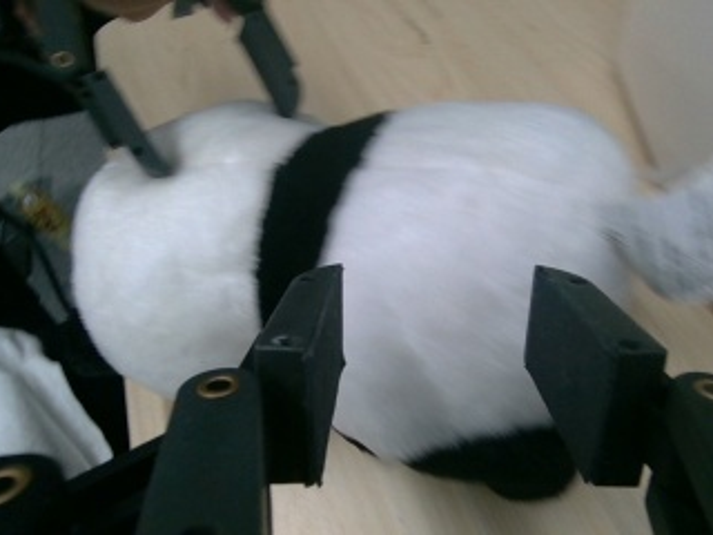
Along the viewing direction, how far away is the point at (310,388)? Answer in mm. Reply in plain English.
From the viewpoint of this photo, the point at (310,388) is 69 millimetres away.
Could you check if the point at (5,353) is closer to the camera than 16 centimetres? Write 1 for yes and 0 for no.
0
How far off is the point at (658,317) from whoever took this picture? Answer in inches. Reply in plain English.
From the viewpoint of this photo, the point at (658,317) is 9.1 inches away.
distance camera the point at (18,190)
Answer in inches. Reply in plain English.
In this image, the depth of the point at (18,190) is roughly 44.0 inches.
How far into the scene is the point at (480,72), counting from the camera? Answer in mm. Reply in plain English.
The distance between the lens and the point at (480,72) is 357 millimetres.
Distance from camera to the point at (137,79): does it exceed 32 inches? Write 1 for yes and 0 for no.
0
